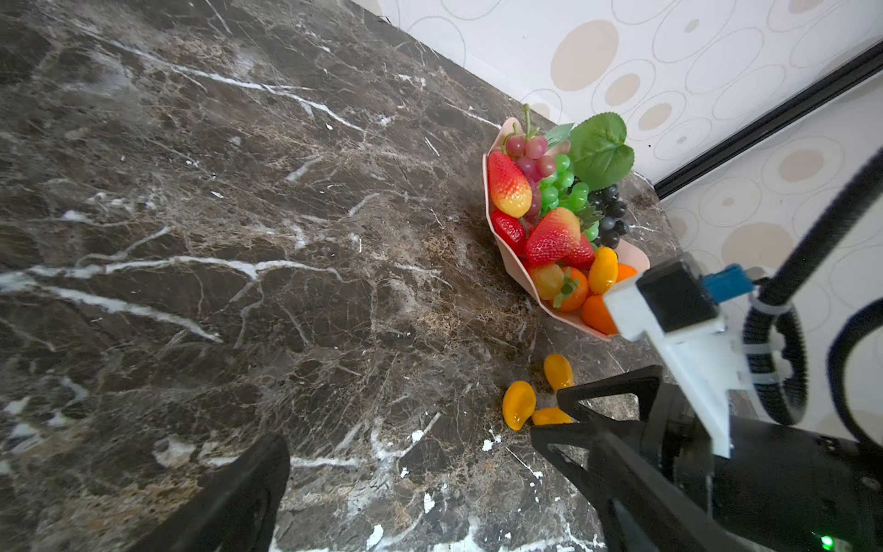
Compared with the fingertips, the fruit bowl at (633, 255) sits off to the side by 10in to the right.
In the wrist camera image, pointing straight at the strawberry at (507, 182) requires the gripper to move up.
The along-axis distance from the fingertips to the fruit bowl works out to 11in.
The z-distance from the camera to the strawberry at (507, 182) is 11in.
